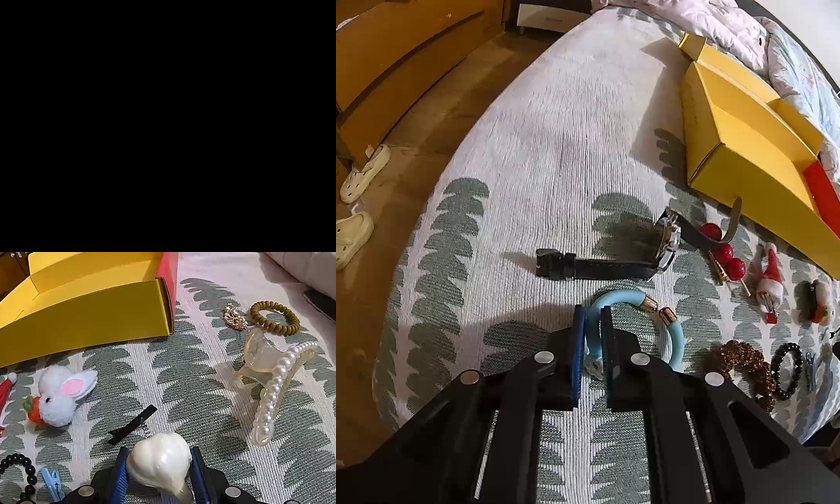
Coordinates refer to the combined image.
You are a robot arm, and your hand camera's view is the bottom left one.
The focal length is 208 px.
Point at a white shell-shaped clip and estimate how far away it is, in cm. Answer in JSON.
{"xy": [159, 459], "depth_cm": 9.5}
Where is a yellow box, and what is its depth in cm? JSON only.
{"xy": [83, 326], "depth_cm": 17.0}
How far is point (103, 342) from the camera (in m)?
0.184
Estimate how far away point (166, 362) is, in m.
0.171
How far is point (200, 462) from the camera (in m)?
0.098
